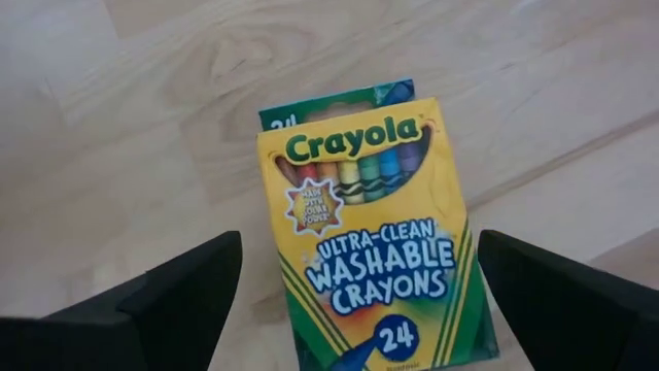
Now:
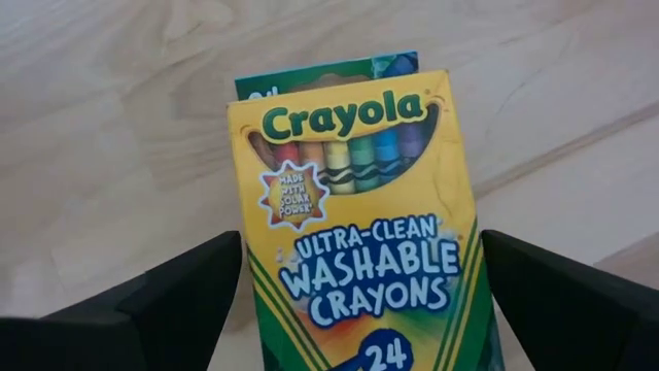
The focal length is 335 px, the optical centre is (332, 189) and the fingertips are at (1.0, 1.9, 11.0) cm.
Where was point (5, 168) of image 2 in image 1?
[85, 187]
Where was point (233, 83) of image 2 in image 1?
[258, 114]
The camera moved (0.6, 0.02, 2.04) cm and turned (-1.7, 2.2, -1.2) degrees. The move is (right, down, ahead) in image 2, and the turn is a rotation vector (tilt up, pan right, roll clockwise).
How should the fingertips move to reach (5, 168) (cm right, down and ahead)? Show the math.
Same point in image 1: (85, 187)
Lens distortion: small
Corrected for the turn = (85, 187) rotated by (1.7, -2.2, 1.2) degrees = (65, 171)
Parallax in x = 65 - 5 = 60 px
Pixels from centre = 65 - 332 = -267 px
Depth = (focal length * move right - pixels from centre * move ahead) / parallax = (335 * 0.6 - (-267) * 2.04) / 60 = (201 - (-544.68)) / 60 = 745.68 / 60 = 12.4 cm
Right of the camera: about -12.3 cm
Down from the camera: about -0.8 cm
From the fingertips = (right, down, depth) - fingertips = (-12.3, -0.8, 12.4) - (1.0, 1.9, 11.0) = (-13.3, -2.7, 1.4) cm
Between the fingers? no
